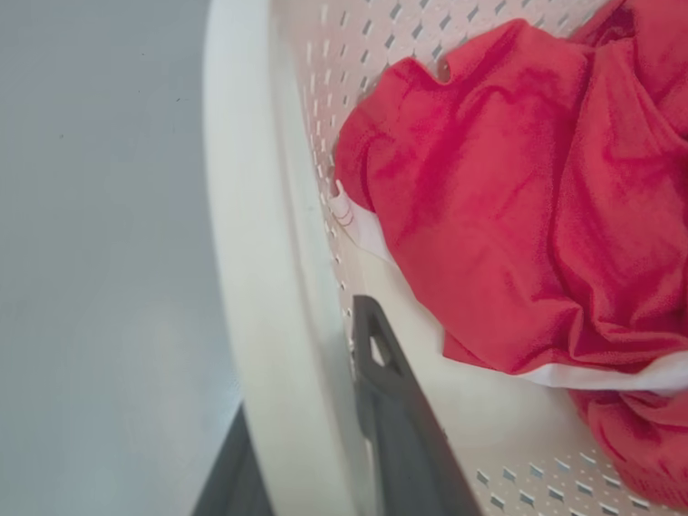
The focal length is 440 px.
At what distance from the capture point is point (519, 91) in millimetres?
205

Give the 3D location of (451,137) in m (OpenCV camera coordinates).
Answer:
(0.049, -0.055, 0.206)

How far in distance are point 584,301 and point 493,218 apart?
0.055 metres

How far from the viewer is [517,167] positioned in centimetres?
20.2

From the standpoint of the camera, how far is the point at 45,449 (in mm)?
258

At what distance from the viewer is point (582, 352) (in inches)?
7.58

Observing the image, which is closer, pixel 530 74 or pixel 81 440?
pixel 530 74

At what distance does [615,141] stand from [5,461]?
14.54 inches

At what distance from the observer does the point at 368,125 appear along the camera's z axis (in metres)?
0.199

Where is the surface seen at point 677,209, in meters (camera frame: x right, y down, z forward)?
(0.142, -0.021, 0.190)

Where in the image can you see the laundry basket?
(398, 4)

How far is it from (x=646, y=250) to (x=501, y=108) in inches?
3.48

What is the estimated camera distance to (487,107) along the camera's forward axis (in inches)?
8.06

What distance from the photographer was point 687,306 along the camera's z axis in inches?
7.22

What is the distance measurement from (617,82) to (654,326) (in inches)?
4.25

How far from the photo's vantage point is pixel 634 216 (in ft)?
0.629
